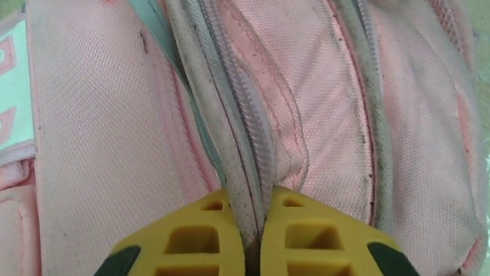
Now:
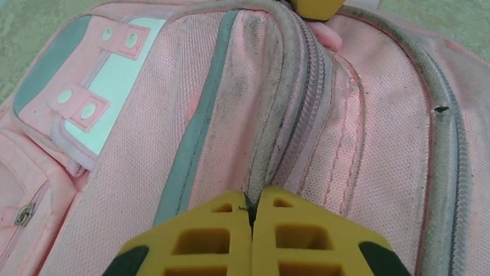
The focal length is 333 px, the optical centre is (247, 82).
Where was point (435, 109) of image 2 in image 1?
moved
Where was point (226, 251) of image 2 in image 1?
on the gripper
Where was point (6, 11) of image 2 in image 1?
out of view
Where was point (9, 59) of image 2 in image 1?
out of view
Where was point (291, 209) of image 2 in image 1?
on the gripper
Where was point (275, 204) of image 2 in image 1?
on the gripper
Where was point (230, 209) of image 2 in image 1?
on the gripper
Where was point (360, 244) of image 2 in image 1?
on the gripper
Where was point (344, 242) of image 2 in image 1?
on the gripper
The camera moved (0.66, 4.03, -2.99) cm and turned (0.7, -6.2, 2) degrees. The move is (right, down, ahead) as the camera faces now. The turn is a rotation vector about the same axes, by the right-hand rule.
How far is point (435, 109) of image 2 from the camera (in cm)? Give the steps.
Match in image 1: it moved, so can't triangulate
Depth ≈ 10.0 cm
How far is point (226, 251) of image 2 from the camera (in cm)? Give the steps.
Match in image 1: it moves with the camera, so can't triangulate
Depth ≈ 7.1 cm
